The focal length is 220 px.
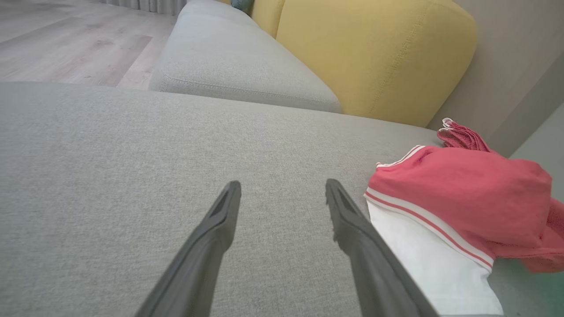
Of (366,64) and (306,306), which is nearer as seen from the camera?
(306,306)

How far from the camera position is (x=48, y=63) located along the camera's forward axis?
107.8 centimetres

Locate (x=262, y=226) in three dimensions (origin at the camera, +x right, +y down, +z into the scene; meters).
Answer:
(-0.017, 0.053, 0.191)

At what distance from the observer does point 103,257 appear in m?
0.143

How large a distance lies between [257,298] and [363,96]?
2.209 feet

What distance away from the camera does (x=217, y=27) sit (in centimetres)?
97.7

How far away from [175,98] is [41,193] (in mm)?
233

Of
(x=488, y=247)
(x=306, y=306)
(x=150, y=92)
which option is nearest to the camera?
(x=306, y=306)

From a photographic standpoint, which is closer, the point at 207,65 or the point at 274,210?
the point at 274,210

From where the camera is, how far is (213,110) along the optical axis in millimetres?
342

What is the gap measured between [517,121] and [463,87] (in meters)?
0.185

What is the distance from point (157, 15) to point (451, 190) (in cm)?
366.7

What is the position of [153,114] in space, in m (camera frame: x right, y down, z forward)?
(-0.173, -0.072, 0.287)

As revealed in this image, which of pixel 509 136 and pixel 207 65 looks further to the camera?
pixel 509 136

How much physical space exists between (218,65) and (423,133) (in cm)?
55.5

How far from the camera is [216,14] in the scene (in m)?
1.331

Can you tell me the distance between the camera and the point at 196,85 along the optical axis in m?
0.519

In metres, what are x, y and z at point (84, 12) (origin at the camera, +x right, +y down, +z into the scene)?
(-1.984, -1.558, 2.017)

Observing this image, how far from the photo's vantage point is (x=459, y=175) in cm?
22.7

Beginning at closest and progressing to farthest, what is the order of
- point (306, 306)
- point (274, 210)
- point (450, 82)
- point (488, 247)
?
point (306, 306), point (274, 210), point (488, 247), point (450, 82)

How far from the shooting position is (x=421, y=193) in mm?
233

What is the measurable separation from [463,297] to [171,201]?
284 mm

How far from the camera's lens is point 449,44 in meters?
0.567
